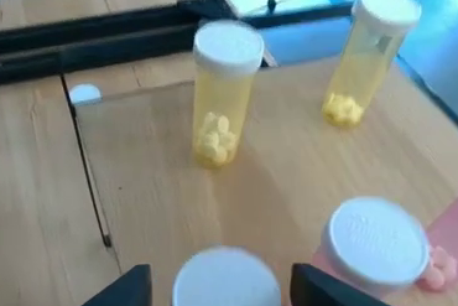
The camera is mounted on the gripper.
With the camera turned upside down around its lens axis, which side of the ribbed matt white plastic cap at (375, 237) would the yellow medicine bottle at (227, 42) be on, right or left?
right

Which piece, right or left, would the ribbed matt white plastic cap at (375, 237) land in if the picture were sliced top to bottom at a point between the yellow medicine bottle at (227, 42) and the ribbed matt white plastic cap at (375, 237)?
right

